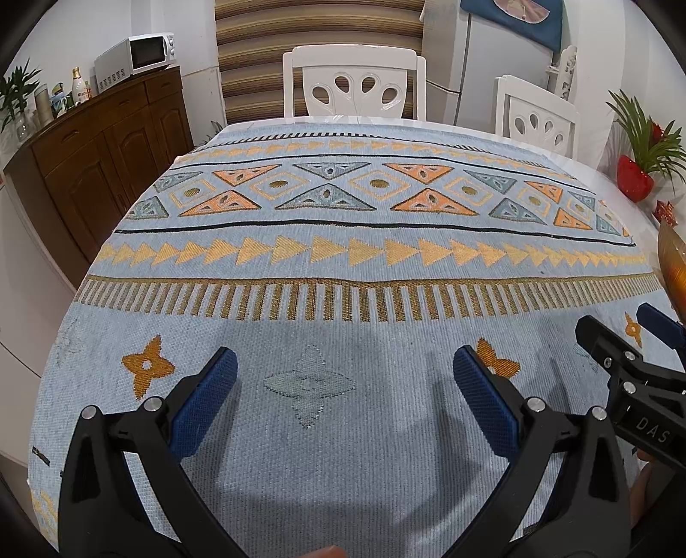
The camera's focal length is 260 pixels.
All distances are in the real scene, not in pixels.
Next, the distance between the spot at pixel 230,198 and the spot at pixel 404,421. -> approx. 23.9 cm
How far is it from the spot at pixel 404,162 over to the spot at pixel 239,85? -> approx. 171.9 cm
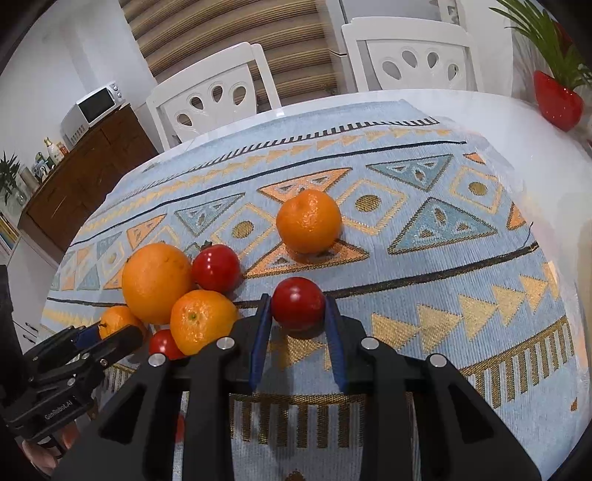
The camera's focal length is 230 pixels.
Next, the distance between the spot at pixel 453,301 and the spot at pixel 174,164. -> approx. 43.7 cm
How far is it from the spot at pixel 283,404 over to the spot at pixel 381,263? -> approx. 10.1 cm
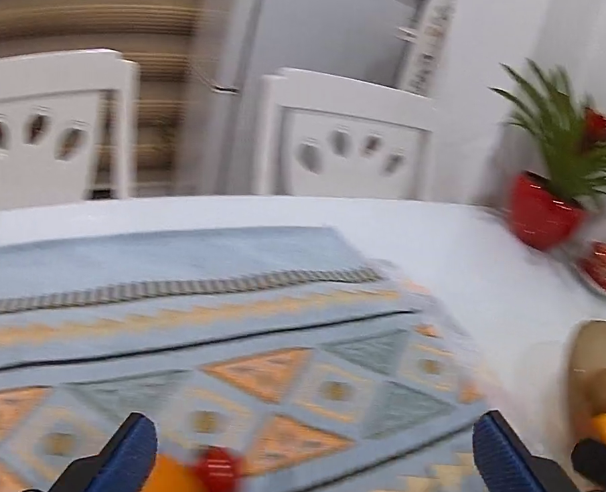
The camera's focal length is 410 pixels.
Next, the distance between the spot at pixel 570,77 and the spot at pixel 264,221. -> approx. 72.3 cm
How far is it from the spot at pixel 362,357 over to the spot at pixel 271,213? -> approx. 26.3 cm
